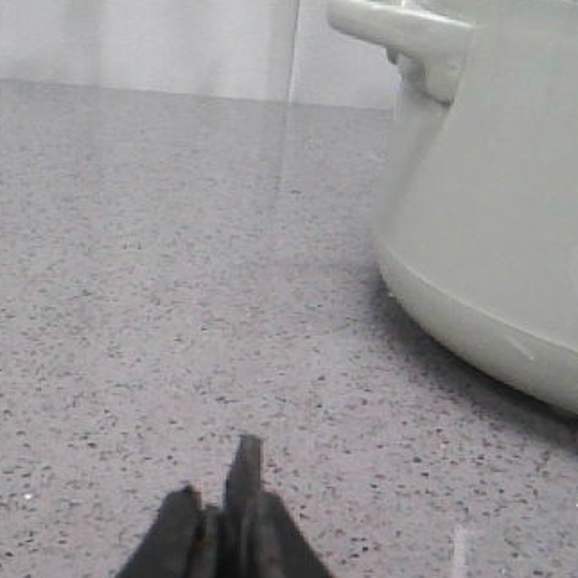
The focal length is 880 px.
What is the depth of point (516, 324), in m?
0.277
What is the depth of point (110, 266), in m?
0.397
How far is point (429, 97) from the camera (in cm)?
29.6
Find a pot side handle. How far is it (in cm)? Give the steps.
Location: (388, 20)
Opposite edges: (329, 9), (461, 65)
Apparent size = √((461 − 329)² + (65 − 9)²) = 143 px
Actual size ≈ 4.9 cm
Depth = focal length × actual size ÷ apparent size = 880 × 4.9 ÷ 143 = 30.2 cm
